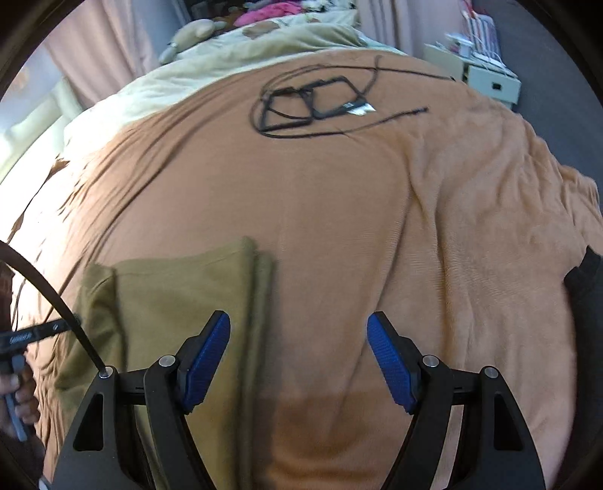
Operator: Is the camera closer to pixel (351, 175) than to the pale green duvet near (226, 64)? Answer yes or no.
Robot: Yes
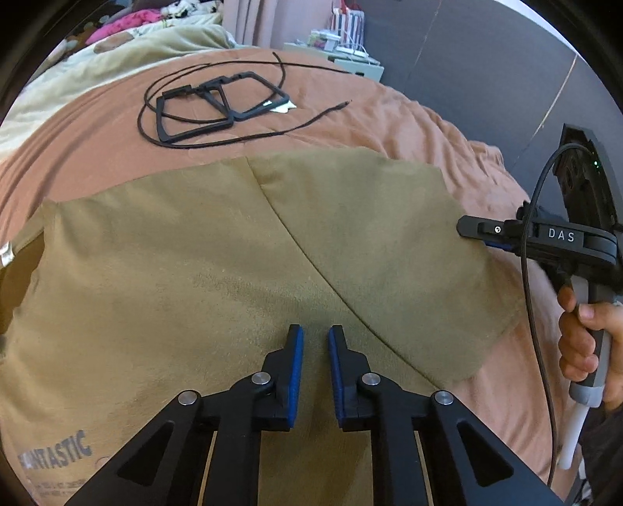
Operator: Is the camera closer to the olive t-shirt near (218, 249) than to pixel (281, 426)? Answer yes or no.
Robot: No
